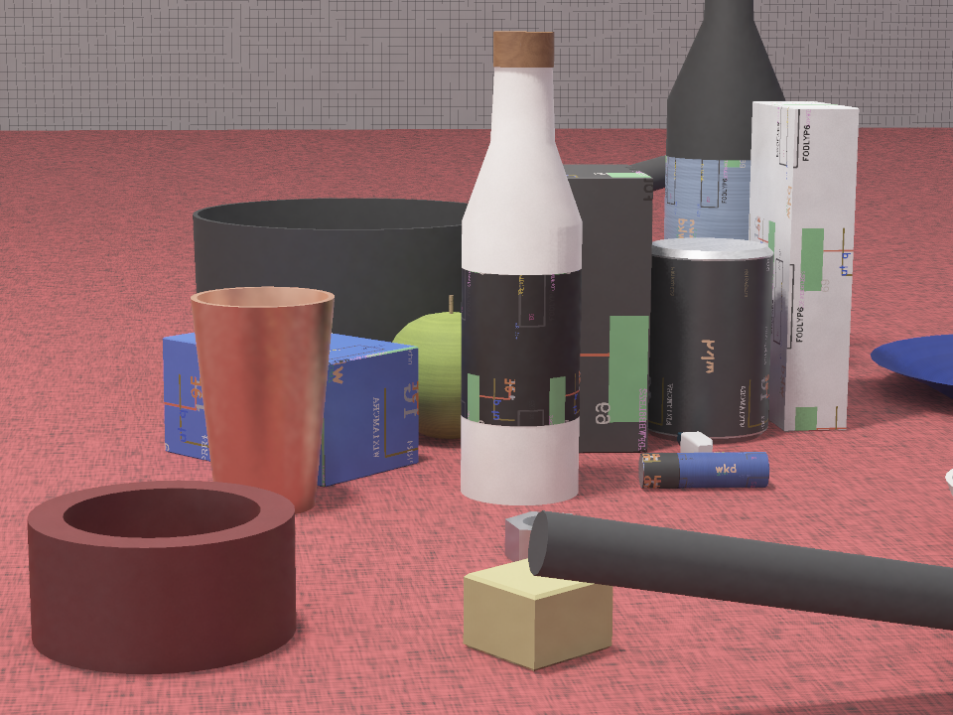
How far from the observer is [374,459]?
3.309 ft

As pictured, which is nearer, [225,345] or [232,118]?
[225,345]

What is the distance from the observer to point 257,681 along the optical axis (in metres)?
0.696

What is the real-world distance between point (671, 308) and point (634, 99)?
3.105 m

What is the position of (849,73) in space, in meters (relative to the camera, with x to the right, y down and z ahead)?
(0.816, -0.620, 4.191)

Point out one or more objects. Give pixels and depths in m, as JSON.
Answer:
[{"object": "bottle", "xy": [521, 295], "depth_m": 0.930}, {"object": "battery", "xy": [704, 470], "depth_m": 0.976}]

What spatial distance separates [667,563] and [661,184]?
2.356 feet

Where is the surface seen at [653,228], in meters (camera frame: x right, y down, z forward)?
(0.202, -0.147, 2.188)

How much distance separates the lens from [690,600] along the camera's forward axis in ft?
2.613

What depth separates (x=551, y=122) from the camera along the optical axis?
3.078 feet

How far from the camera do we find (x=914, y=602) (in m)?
0.663

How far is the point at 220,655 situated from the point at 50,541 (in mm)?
76

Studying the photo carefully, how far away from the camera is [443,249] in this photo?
3.742 ft

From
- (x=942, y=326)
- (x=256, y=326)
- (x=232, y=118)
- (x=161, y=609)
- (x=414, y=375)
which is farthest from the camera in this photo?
(x=232, y=118)

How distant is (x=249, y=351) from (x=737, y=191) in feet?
1.383

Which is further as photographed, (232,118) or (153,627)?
(232,118)

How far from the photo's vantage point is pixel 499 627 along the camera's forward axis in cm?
71.8

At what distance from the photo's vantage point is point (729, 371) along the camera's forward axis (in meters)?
1.077
